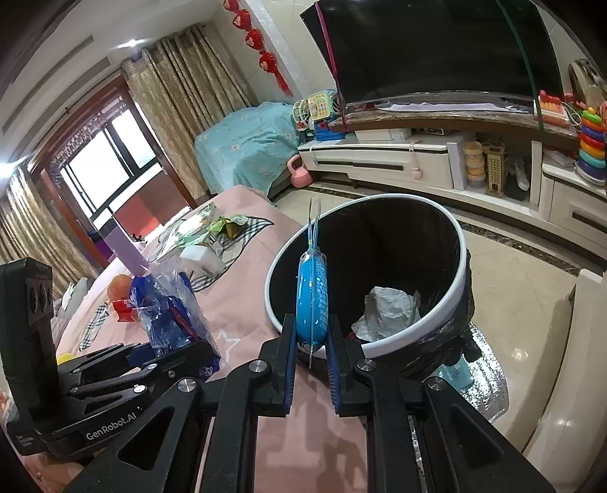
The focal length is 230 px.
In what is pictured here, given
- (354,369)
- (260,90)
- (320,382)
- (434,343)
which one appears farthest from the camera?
(260,90)

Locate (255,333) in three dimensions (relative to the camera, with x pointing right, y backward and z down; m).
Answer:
(-0.053, -0.221, 0.073)

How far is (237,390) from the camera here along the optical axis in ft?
0.207

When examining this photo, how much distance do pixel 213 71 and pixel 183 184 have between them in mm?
1363

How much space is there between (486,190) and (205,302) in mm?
1043

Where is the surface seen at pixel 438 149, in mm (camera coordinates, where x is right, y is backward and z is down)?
(528, -761, -452)

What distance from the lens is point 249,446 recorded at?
4.5 cm

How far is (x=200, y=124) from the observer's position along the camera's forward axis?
77.94 inches

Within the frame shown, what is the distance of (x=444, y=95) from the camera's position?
0.692 metres

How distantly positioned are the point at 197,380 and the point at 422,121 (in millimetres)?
1035

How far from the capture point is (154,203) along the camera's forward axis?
10.473ft

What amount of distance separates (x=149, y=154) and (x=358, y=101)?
354.1 centimetres

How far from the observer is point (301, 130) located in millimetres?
1526

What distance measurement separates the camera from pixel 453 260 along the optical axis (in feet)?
0.594

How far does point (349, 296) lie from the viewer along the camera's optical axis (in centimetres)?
32.0

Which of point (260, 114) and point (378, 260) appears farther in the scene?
point (260, 114)

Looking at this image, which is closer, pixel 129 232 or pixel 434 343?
pixel 434 343

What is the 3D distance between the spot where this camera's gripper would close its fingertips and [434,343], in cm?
9.2

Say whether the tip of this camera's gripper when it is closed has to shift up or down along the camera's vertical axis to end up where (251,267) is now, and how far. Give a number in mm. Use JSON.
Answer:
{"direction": "up", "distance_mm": 27}

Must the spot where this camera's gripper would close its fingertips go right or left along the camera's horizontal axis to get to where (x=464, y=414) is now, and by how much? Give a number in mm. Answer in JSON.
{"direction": "right", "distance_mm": 46}

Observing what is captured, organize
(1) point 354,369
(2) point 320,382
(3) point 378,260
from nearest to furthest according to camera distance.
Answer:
(1) point 354,369
(2) point 320,382
(3) point 378,260

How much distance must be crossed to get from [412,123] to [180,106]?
2263 millimetres

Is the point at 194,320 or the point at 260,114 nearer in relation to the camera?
the point at 194,320

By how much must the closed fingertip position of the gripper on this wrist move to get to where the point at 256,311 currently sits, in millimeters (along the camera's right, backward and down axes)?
(-56, -111, 17)

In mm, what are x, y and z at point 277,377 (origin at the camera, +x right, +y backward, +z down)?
(-10, -73, 40)

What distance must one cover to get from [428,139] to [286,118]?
1.124 meters

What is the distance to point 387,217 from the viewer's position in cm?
27.3
